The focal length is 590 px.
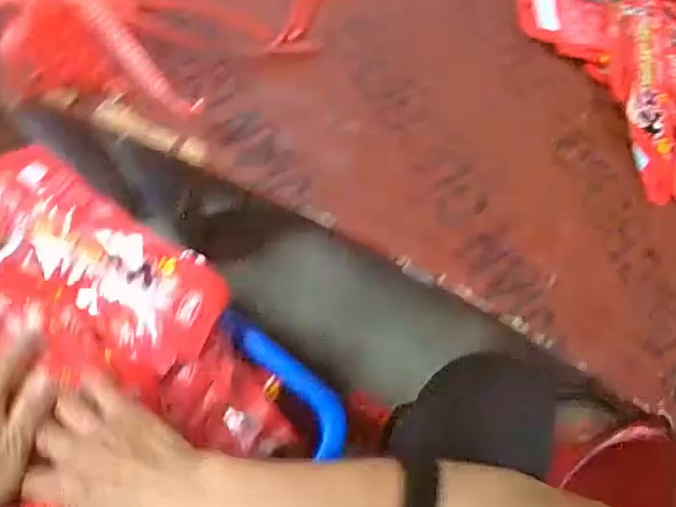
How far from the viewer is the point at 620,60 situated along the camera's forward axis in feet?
1.573

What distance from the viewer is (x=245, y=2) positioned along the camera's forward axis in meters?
0.495

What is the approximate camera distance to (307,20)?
475mm

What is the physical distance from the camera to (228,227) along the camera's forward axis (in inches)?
31.76

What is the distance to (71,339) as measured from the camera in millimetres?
400

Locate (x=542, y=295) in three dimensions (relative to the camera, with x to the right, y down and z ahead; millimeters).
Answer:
(160, 28, 434)

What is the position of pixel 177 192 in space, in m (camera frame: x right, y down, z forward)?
(-0.207, -0.082, 0.751)

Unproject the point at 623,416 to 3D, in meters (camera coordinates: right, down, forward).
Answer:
(0.247, 0.121, 0.436)

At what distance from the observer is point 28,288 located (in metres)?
0.406

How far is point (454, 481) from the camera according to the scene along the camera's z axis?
28.0 cm

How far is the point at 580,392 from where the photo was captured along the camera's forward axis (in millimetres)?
425

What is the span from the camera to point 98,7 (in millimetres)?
396
